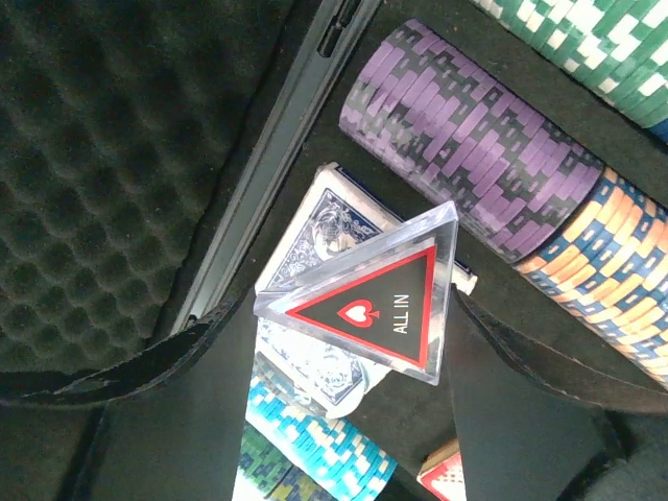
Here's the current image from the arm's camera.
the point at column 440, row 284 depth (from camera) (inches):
5.3
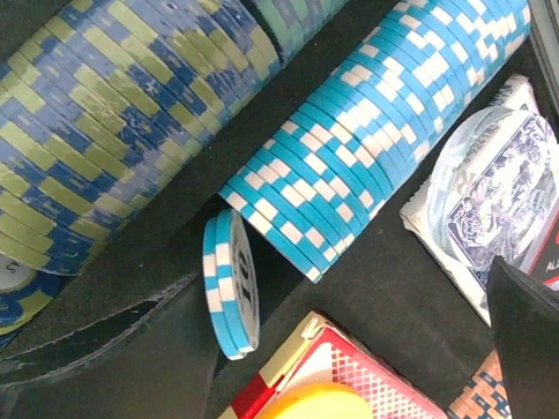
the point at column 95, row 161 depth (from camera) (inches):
4.0
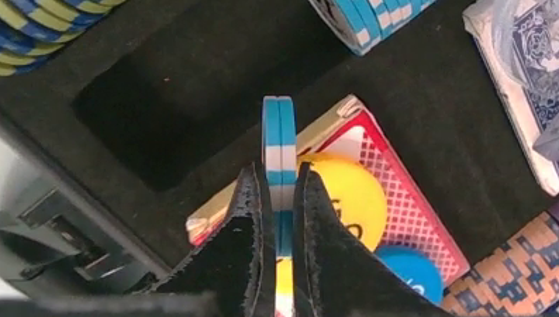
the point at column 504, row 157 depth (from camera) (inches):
8.7
